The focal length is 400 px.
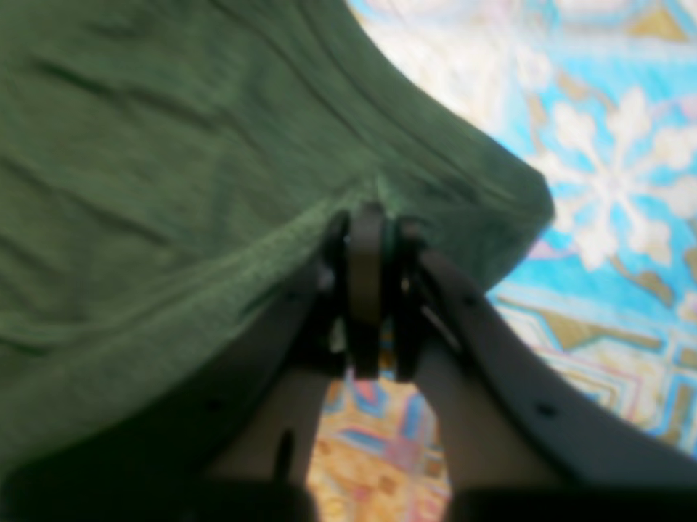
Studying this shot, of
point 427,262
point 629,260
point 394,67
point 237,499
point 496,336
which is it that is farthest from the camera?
point 394,67

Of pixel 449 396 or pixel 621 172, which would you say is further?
pixel 621 172

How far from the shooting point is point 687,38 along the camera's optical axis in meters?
0.123

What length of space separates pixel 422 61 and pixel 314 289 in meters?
0.117

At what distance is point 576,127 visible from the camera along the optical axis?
13.7cm

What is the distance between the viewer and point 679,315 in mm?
127

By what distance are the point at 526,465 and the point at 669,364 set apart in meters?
0.116

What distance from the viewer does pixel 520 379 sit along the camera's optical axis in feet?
0.197

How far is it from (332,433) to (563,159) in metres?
0.149

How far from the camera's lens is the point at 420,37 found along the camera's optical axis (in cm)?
15.8

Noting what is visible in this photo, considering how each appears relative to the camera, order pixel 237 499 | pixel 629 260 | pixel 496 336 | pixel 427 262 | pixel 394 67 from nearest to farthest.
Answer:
pixel 237 499 → pixel 496 336 → pixel 427 262 → pixel 629 260 → pixel 394 67

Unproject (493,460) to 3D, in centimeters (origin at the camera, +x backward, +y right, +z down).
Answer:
(-6.3, 2.4, 3.3)

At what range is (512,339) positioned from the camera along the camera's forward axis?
0.228 ft

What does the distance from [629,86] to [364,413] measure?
6.39 inches

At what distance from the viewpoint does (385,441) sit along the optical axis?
0.561 feet

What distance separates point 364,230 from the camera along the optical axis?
0.096m

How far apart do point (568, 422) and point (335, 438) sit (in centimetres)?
14.5

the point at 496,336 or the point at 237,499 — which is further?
the point at 496,336

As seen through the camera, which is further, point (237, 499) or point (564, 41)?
point (564, 41)

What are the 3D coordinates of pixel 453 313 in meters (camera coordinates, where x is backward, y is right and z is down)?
(-0.075, 0.020, 0.010)

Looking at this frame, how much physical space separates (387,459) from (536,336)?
0.272 feet

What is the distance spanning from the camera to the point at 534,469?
51 millimetres

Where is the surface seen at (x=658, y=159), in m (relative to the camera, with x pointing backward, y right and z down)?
(-0.128, 0.106, -0.035)
